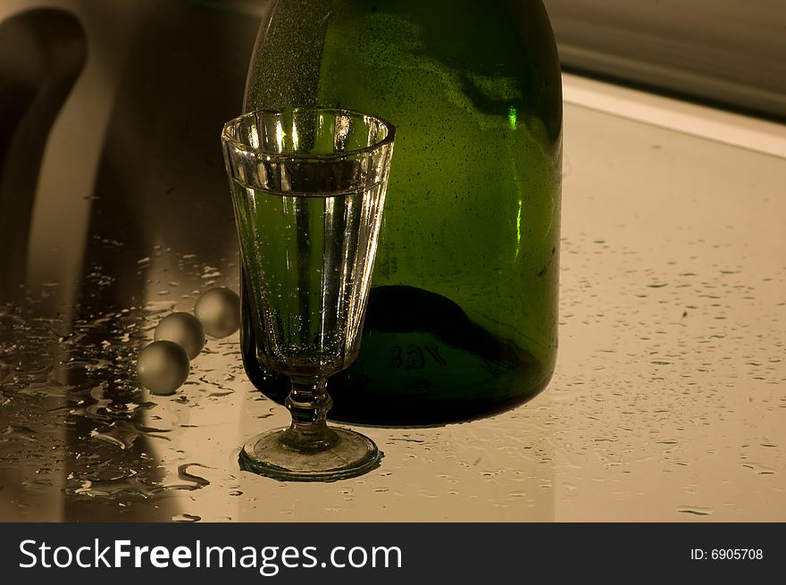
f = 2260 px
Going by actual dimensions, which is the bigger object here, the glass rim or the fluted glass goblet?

fluted glass goblet

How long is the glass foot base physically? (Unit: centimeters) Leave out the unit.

3.7

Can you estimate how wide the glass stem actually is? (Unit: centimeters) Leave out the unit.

0.9

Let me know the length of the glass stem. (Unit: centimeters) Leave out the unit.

1.9

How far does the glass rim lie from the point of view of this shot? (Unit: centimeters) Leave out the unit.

55.2

